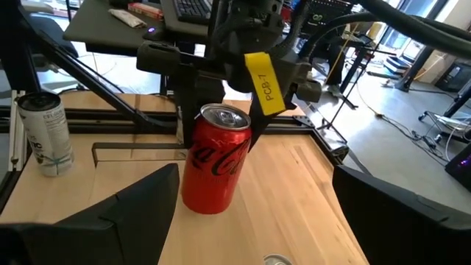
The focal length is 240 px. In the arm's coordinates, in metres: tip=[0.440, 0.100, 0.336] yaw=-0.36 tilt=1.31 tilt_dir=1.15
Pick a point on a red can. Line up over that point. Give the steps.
Red can: at (218, 151)
Where the gripper would land: below the image
Error right in the image ~ -0.015 m
Error up in the image ~ 0.102 m
Image right, in the arm's axes = (cos(yaw), sin(yaw)) = (cos(-0.36), sin(-0.36)) = (0.936, -0.352)
Image up, in the arm's axes = (-sin(yaw), cos(yaw)) = (0.352, 0.936)
Move = error right * image right + error up * image up = -0.015 * (0.936, -0.352) + 0.102 * (0.352, 0.936) = (0.022, 0.101) m
Goal = tip + move = (0.440, 0.100) + (0.022, 0.101) = (0.462, 0.201) m
Distance to move = sqrt(0.022**2 + 0.101**2) = 0.103 m
Lined up to begin with (within 0.02 m)? 0.103 >= 0.02, so no
